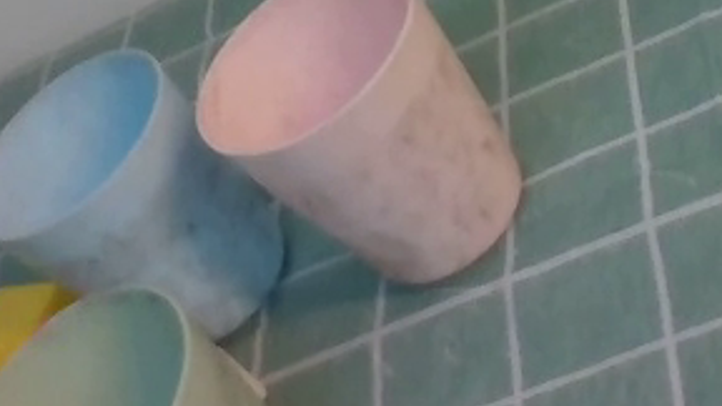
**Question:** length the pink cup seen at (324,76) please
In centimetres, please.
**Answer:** 10 centimetres

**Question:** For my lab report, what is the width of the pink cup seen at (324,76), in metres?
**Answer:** 0.06 metres

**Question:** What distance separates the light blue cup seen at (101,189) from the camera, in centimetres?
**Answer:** 44 centimetres

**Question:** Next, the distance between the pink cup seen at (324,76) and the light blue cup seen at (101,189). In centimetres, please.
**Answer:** 8 centimetres

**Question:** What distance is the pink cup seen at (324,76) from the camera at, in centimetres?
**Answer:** 47 centimetres

